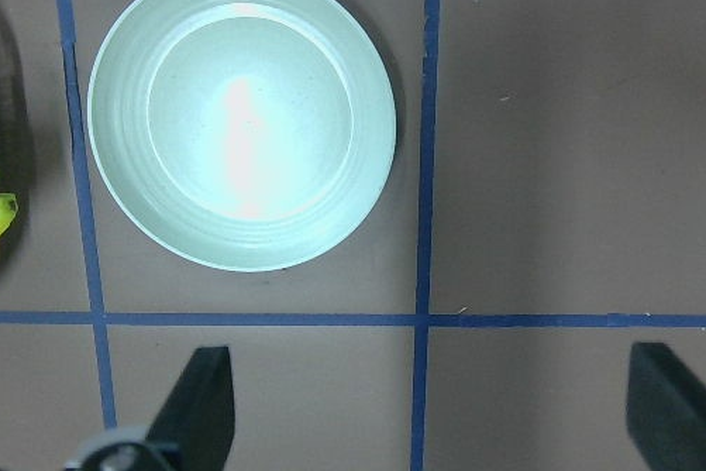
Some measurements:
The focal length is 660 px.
Query: Sideways move to line up with the plate at pixel (x=241, y=117), please. Answer in a sentence.
Result: The left-right offset of the plate at pixel (x=241, y=117) with respect to the end effector is 11.2cm left.
Query: Which one, up or down in the camera frame, makes the tool point straight at the plate at pixel (x=241, y=117)? Answer in a sentence.
Result: As shown by the wrist cam, the gripper reaches the plate at pixel (x=241, y=117) in aim by moving up.
Query: From where this photo was taken, how far away is the plate at pixel (x=241, y=117)? Answer in a sentence.
Result: The depth of the plate at pixel (x=241, y=117) is 44.1cm.
